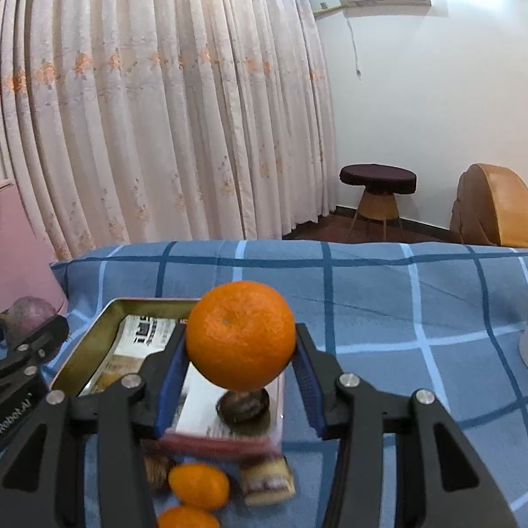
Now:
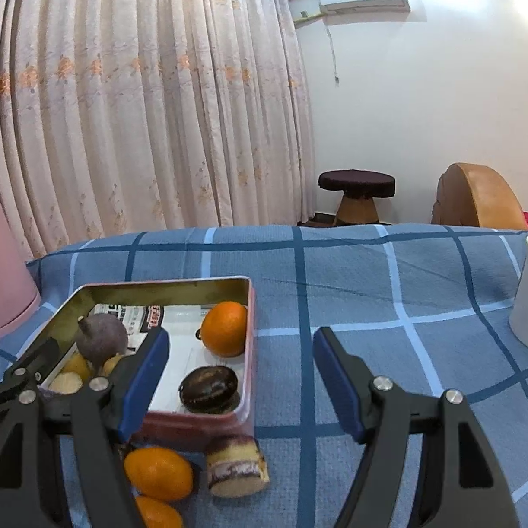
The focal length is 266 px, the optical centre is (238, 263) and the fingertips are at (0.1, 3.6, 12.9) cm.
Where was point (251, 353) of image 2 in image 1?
[283, 374]
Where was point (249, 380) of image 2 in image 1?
[280, 400]
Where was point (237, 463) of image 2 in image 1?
[268, 477]
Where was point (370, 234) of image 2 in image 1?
[395, 254]
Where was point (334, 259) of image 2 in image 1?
[360, 278]
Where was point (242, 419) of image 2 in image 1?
[276, 440]
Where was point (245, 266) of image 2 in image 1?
[275, 283]
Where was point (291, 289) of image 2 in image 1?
[318, 307]
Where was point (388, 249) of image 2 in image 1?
[412, 270]
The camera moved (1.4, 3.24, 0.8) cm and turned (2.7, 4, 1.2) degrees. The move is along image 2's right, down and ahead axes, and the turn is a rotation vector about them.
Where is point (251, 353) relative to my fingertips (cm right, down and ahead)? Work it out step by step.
In image 1: (283, 374)
Lens distortion: too large to triangulate
Estimated depth ≈ 16.6 cm
Right of the camera ≈ 0.8 cm
Down from the camera ≈ 5.8 cm
From the fingertips = (right, down, depth) - fingertips = (0.8, 5.8, 16.6) - (0.1, 3.6, 12.9) = (0.7, 2.2, 3.7) cm
Between the fingers? no
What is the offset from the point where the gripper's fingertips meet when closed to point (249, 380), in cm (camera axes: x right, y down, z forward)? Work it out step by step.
In image 1: (280, 400)
Lens distortion: too large to triangulate
Estimated depth ≈ 14.7 cm
Right of the camera ≈ 0.6 cm
Down from the camera ≈ 6.9 cm
From the fingertips = (right, down, depth) - fingertips = (0.6, 6.9, 14.7) - (0.1, 3.6, 12.9) = (0.5, 3.3, 1.8) cm
Between the fingers? no
